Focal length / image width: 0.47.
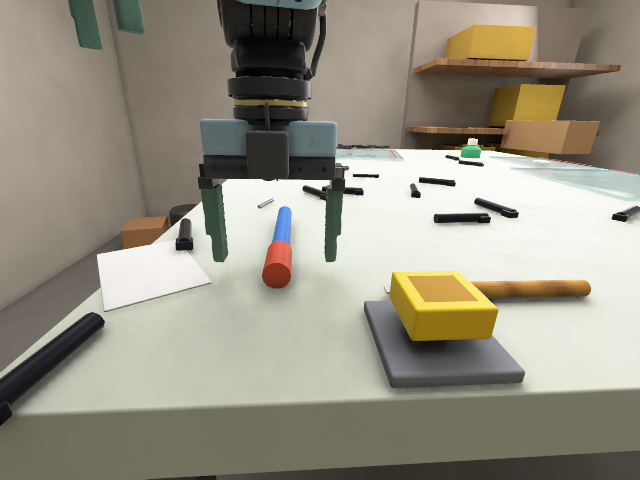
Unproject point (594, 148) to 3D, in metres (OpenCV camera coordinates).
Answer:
(2.150, -0.717, 2.426)

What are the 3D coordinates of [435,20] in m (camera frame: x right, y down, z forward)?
(0.814, -1.547, 2.184)

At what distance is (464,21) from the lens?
2.20 meters

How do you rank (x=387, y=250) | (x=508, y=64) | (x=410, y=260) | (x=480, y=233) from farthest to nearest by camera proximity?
(x=508, y=64), (x=480, y=233), (x=387, y=250), (x=410, y=260)

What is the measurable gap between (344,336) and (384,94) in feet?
9.69

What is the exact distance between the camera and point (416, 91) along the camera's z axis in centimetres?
234.2

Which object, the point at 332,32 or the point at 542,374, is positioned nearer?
the point at 542,374

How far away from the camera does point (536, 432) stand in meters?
0.20

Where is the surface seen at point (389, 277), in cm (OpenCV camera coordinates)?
(7.4, 4.0, 32.8)

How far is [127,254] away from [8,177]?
1870 mm

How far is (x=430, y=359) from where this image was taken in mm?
202

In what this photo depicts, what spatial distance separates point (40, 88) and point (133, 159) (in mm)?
1023

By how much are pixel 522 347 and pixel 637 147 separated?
2.86m

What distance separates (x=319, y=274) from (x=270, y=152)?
0.14 meters

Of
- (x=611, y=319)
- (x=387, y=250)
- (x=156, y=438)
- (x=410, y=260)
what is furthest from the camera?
(x=387, y=250)

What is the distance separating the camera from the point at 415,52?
2.25 m

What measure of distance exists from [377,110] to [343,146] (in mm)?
1611

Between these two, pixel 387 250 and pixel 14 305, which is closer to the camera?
pixel 387 250

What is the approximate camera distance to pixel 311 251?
38.9cm

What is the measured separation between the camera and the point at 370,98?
9.154 ft

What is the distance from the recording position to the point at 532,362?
215mm

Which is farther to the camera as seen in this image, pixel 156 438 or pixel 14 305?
pixel 14 305

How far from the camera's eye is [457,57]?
6.854 feet
